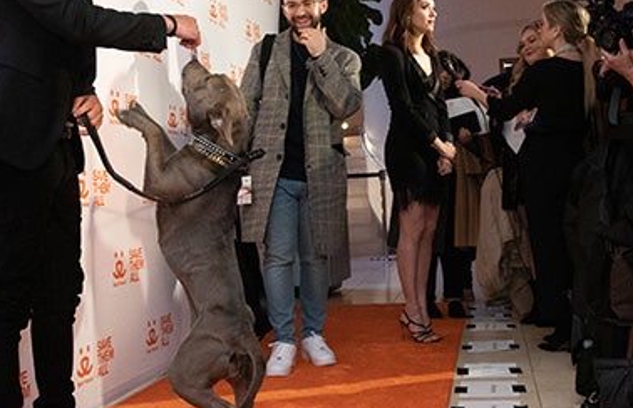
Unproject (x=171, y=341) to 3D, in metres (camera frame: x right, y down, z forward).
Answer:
(-0.67, 0.65, 4.11)

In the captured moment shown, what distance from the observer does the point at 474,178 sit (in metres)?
5.05

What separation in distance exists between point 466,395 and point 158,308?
1.47m

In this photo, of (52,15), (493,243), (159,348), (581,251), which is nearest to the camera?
(52,15)

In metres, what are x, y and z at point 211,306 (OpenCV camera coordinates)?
(-0.31, 0.31, 2.60)

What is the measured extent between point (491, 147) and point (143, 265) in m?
2.24

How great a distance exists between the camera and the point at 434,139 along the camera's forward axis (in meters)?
4.09

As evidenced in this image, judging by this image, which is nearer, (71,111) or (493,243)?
(71,111)

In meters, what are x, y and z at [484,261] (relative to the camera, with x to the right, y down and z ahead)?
(0.96, 0.33, 4.82)

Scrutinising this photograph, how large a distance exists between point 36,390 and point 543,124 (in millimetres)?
2438

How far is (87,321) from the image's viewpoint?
3.29 m

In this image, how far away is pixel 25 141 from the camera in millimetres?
2375

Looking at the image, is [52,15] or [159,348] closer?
[52,15]

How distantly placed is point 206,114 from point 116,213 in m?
0.95

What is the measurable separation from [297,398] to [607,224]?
1.39 meters

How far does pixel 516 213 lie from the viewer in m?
4.81

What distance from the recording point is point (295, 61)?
3963 mm

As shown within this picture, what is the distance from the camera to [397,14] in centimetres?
418

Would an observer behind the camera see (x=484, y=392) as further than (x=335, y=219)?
No

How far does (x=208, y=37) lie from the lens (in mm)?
4504

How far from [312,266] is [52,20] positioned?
6.57ft

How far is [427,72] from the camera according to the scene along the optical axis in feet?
13.7

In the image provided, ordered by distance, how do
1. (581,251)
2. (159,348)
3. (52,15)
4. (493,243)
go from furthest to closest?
(493,243), (159,348), (581,251), (52,15)
